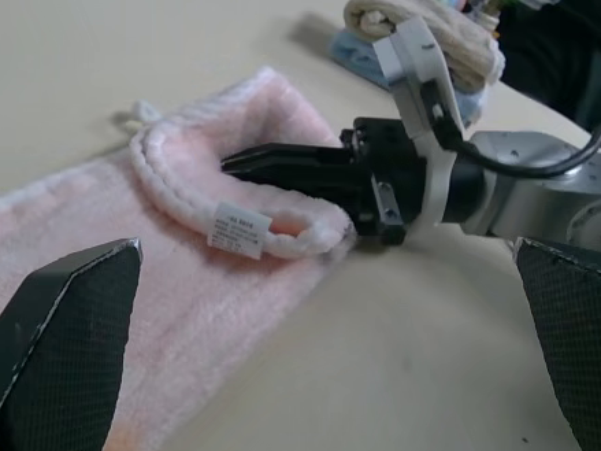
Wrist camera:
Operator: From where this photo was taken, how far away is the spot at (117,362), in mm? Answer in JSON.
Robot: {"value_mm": 88}
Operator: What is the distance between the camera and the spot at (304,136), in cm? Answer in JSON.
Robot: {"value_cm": 31.5}
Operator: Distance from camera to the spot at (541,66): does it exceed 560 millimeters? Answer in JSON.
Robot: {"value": true}
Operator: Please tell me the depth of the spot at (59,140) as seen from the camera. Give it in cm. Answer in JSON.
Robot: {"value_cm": 26.6}
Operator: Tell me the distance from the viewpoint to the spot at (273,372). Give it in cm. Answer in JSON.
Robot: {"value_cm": 21.3}
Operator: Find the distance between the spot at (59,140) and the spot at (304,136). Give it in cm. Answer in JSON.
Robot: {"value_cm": 13.4}
